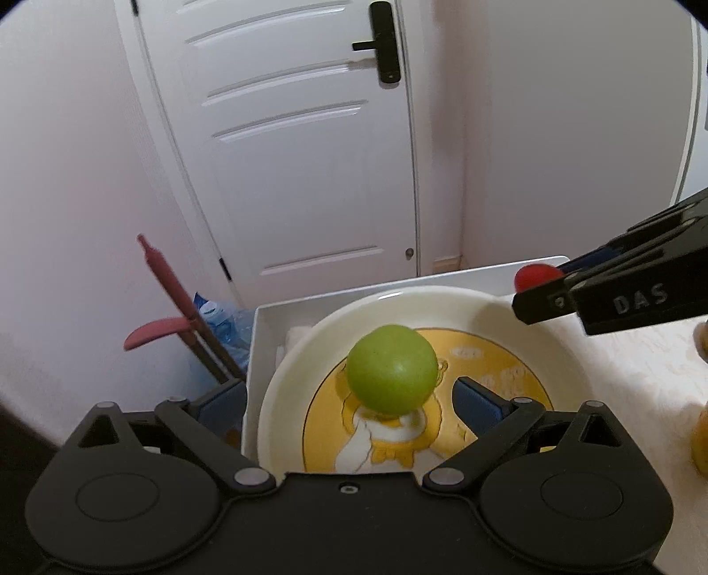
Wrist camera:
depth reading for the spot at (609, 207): 44 centimeters
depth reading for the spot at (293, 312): 25 centimeters
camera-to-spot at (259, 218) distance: 113 centimeters
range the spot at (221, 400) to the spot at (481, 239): 115 centimeters
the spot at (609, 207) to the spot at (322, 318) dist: 56 centimeters
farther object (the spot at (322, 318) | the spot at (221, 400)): the spot at (322, 318)
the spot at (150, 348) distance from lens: 76 centimeters
